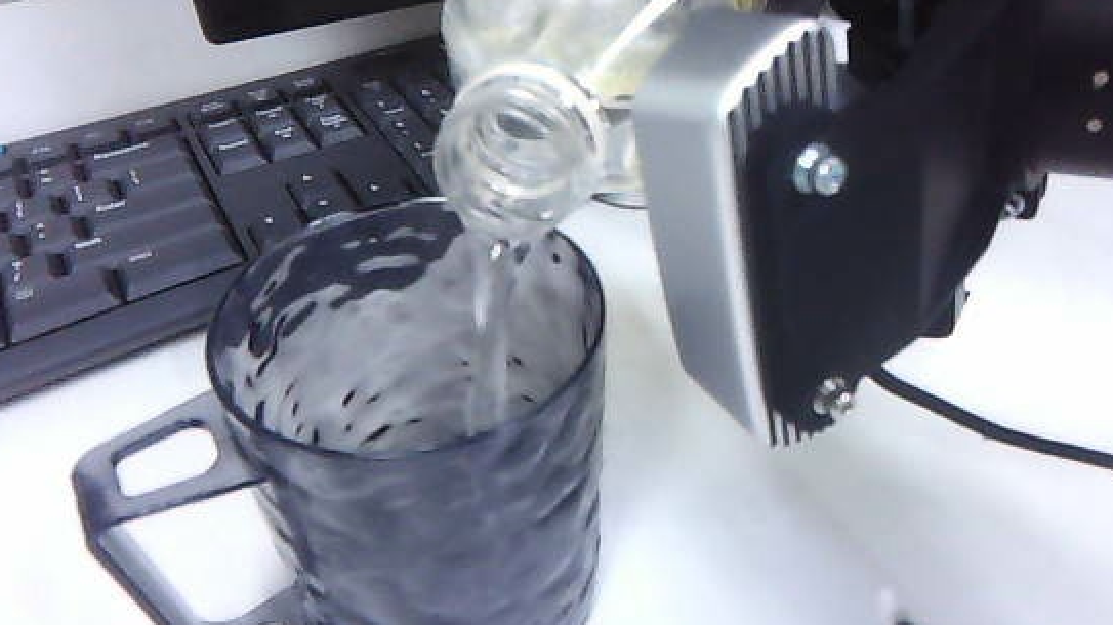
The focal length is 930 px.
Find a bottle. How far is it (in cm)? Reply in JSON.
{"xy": [554, 33], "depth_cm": 17.6}
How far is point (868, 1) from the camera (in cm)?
17.9
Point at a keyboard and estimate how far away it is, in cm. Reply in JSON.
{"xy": [99, 238], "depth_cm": 31.6}
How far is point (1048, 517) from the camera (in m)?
0.263
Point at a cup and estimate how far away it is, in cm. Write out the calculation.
Position in the image: (435, 544)
Edge pixels: (100, 448), (598, 465)
Span in pixels = √((598 − 100)² + (465 − 448)²) = 498 px
Actual span ≈ 9.7 cm
Distance = focal length × actual span / span in pixels = 930 × 9.7 / 498 = 18.1 cm
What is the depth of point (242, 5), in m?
0.302
